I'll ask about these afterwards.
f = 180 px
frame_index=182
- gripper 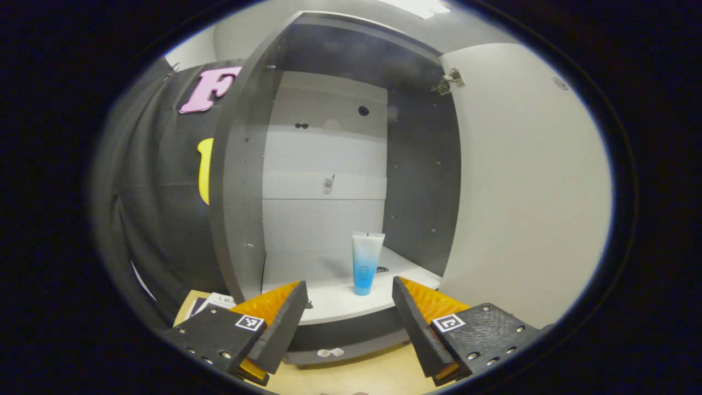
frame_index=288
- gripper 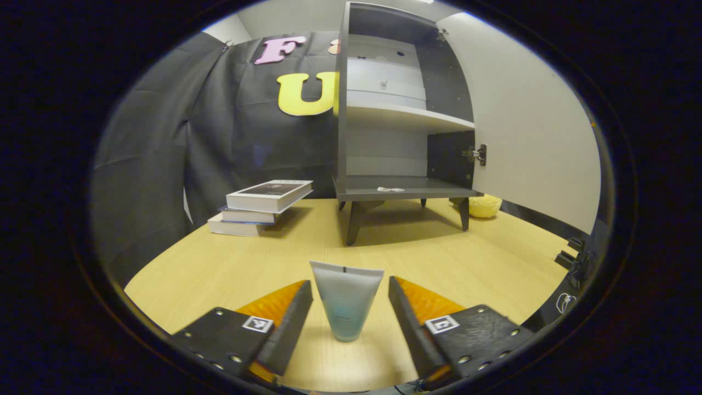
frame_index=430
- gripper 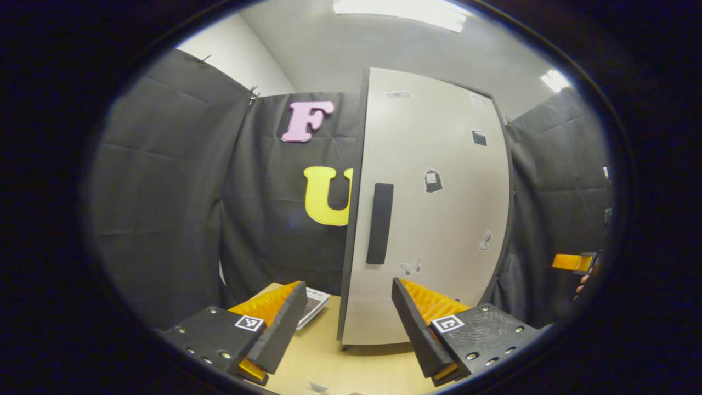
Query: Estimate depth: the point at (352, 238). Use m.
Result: 0.346 m
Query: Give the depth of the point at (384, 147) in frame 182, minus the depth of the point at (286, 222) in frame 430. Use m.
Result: -0.314 m
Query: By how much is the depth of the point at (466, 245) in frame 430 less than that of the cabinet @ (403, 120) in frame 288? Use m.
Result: 0.100 m
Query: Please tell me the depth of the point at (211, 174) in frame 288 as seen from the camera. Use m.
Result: 0.716 m
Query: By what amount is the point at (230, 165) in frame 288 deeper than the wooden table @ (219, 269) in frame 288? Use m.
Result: 0.455 m
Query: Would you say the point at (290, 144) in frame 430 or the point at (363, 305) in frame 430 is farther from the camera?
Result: the point at (290, 144) in frame 430
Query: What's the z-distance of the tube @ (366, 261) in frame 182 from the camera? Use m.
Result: 0.283 m
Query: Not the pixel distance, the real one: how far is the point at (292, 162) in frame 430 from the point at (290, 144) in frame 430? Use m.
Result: 0.143 m
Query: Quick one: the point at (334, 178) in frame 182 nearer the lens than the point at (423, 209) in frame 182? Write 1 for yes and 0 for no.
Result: 0
